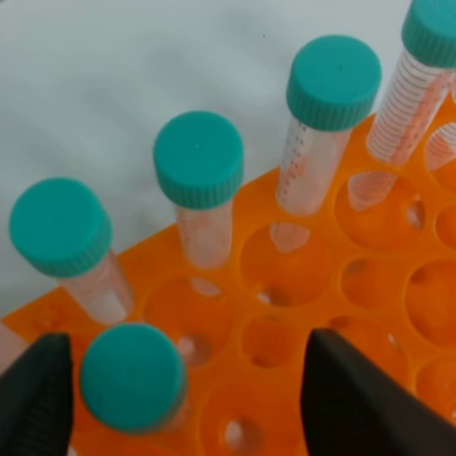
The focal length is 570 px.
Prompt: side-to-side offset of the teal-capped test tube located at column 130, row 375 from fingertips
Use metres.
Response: Left by 0.011 m.

